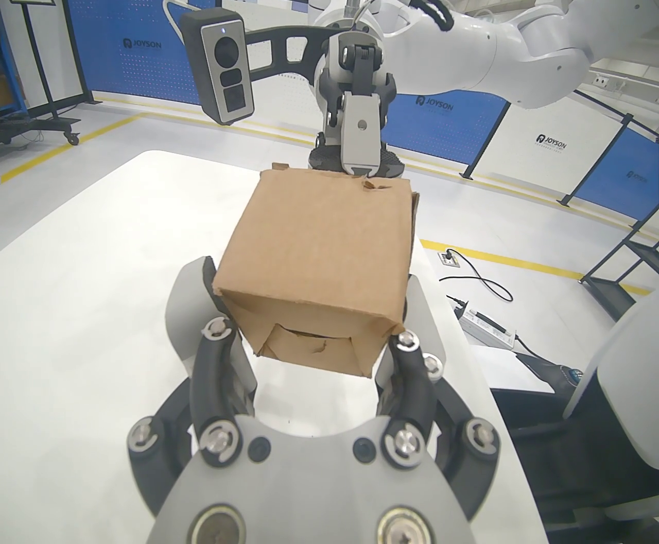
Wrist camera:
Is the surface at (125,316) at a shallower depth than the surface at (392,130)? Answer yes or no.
yes
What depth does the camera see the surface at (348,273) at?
0.09 metres from the camera.
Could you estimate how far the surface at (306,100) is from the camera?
2.51 metres or so.
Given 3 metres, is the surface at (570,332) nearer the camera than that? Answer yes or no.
yes
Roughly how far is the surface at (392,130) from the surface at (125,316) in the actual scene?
Around 3.10 metres, point to point.
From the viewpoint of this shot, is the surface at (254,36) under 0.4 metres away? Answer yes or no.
yes
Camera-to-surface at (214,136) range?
2.37 metres or so.
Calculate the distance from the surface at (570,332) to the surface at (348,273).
That's roughly 1.89 metres.
